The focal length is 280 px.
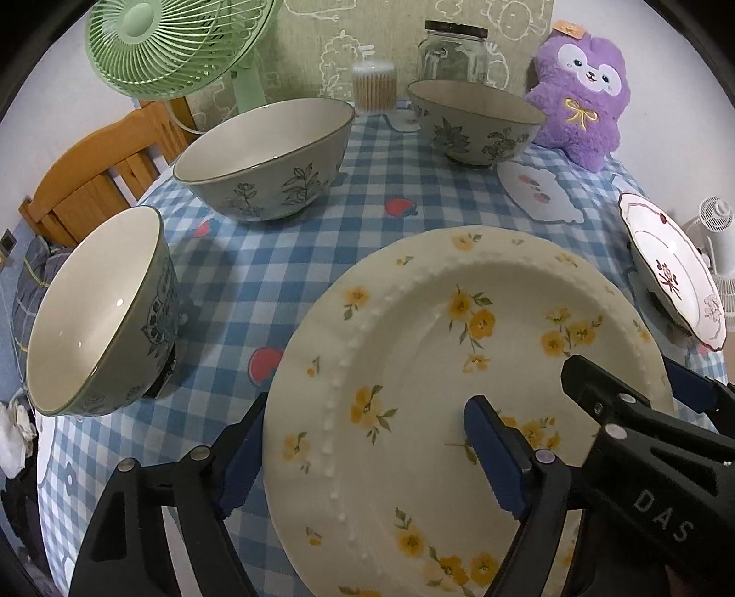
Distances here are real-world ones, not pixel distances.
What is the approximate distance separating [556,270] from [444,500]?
12.8 cm

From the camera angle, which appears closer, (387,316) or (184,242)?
(387,316)

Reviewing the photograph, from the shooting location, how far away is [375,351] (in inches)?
4.56

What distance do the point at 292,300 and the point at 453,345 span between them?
0.093 m

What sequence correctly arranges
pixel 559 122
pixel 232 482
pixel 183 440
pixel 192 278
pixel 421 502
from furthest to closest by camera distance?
pixel 559 122 → pixel 192 278 → pixel 183 440 → pixel 421 502 → pixel 232 482

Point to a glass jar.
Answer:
(453,55)

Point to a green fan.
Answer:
(184,46)

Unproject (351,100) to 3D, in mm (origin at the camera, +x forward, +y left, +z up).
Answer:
(324, 29, 325)

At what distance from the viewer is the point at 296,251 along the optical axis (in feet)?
0.586

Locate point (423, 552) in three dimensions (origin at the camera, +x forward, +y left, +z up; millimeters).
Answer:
(82, -21, -91)

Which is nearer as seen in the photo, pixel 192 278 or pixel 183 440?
pixel 183 440

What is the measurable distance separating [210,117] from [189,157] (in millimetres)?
326

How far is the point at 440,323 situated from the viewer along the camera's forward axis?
13.2 centimetres

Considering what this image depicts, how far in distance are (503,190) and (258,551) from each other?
0.991 feet

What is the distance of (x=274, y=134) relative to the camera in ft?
0.598

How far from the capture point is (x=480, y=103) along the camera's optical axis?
0.205m

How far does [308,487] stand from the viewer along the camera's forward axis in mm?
83

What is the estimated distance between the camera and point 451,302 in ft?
0.435

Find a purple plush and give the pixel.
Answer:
(579, 97)

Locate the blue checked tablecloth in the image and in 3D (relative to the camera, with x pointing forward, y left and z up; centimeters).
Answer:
(276, 257), at (17.8, 6.3, 4.2)

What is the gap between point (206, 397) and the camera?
0.435ft

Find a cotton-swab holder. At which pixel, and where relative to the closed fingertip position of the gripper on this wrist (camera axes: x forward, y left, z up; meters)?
[375,87], offset (0.121, -0.005, 0.311)

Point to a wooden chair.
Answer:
[92,175]
